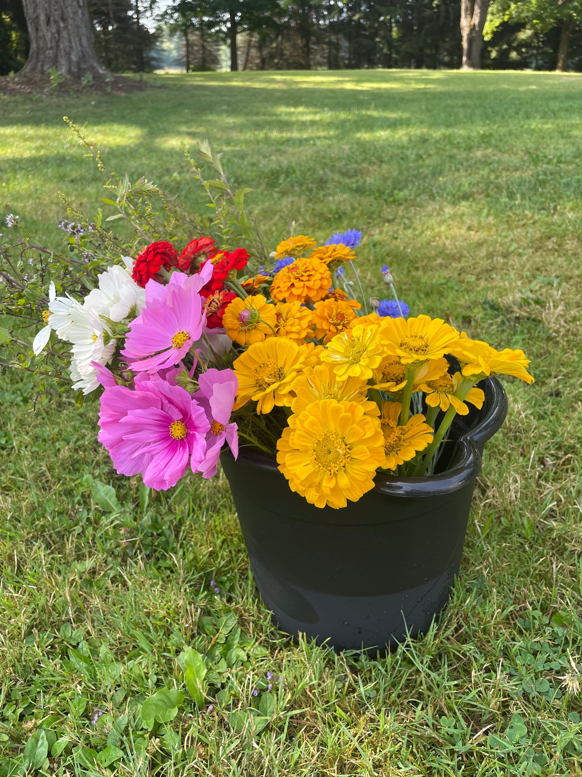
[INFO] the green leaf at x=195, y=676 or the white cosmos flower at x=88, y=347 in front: the white cosmos flower
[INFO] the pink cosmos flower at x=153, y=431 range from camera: 57.8 centimetres
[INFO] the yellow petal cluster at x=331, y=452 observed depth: 54.1 centimetres
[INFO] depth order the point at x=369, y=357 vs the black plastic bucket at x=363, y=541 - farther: the black plastic bucket at x=363, y=541
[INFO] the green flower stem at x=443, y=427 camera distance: 63.2 centimetres
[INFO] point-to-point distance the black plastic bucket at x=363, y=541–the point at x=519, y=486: 41.2 centimetres
